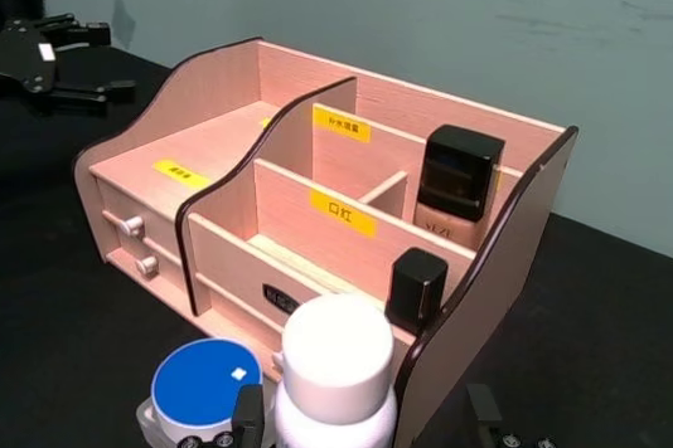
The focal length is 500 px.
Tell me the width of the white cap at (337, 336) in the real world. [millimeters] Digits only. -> 33
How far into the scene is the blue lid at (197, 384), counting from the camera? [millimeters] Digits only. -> 242
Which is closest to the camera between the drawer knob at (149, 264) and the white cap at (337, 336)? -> white cap
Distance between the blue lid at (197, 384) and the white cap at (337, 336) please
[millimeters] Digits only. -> 118
